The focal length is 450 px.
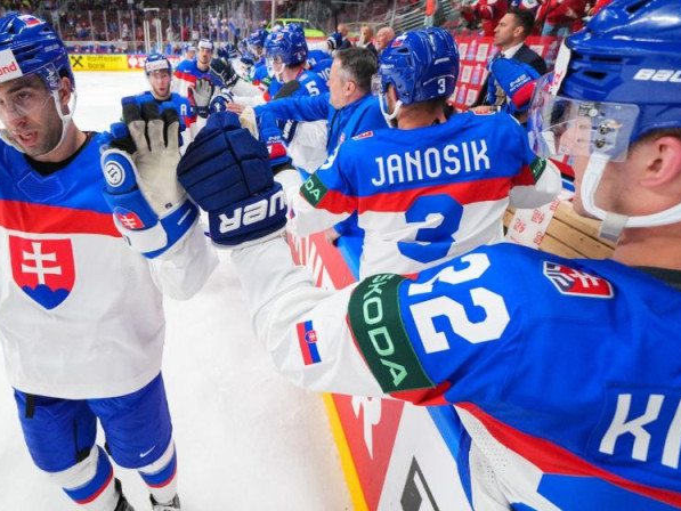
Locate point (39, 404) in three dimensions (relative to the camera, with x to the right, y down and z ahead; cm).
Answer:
(-96, 48, 144)

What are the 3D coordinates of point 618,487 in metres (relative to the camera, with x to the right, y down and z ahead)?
(0.37, 0.31, 0.60)

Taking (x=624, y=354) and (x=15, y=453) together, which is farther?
(x=15, y=453)

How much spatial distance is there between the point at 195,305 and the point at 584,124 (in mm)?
3061

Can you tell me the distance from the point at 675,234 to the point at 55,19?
84.7 feet

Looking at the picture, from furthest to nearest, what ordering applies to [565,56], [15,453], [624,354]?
[15,453] > [565,56] > [624,354]

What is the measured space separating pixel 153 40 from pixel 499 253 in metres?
25.4

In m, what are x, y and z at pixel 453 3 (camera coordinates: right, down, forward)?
(2.23, -4.95, 8.85)

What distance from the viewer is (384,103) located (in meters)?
1.99

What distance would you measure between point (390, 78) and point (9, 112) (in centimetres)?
133

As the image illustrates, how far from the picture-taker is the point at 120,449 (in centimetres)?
156

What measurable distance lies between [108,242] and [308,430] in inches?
55.6

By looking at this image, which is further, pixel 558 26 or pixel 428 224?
pixel 558 26

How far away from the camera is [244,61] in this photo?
960 centimetres

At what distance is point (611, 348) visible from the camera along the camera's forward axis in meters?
0.57

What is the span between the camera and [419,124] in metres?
1.86

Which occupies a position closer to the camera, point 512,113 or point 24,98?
point 24,98

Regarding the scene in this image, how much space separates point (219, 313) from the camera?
3244 millimetres

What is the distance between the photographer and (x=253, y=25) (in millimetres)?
22192

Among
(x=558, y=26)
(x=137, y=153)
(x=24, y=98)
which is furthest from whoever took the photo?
(x=558, y=26)

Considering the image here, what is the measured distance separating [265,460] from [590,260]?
182cm

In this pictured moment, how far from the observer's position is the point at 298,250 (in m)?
3.63

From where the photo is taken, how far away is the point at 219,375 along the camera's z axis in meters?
2.61
